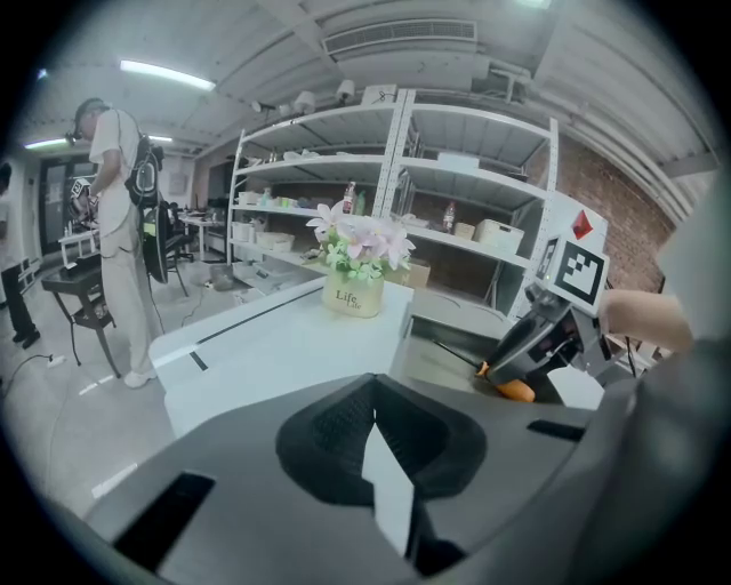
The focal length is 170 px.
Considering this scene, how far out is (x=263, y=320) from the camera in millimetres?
251

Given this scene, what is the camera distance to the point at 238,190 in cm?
174.8

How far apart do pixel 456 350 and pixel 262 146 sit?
9.461ft

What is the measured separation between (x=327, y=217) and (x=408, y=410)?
0.267 m

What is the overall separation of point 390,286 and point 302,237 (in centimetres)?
196.4

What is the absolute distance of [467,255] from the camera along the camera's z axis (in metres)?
1.468

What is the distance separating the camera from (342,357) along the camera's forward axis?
0.721 feet

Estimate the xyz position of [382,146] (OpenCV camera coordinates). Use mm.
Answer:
(140, -1487, 1452)

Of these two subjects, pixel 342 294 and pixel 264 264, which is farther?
pixel 264 264

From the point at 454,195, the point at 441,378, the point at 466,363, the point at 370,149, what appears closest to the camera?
the point at 441,378

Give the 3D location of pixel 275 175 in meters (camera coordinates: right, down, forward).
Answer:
(-1.060, -1.344, 1.619)

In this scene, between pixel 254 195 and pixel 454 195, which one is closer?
pixel 454 195

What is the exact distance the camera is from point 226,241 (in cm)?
221.5

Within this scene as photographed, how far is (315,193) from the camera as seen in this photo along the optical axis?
1933 millimetres

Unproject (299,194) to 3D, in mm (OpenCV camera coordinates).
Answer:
(-908, -1295, 2024)

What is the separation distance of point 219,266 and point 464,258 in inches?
114.79

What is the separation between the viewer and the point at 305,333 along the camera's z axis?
0.250 m

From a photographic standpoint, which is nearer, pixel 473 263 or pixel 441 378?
pixel 441 378

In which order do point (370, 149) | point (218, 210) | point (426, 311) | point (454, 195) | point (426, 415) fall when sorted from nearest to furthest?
point (426, 415), point (426, 311), point (454, 195), point (370, 149), point (218, 210)

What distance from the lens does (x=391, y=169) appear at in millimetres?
966

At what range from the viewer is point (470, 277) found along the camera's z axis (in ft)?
4.932

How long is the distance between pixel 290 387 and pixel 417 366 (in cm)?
16.2

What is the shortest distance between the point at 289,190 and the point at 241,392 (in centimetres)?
263.6
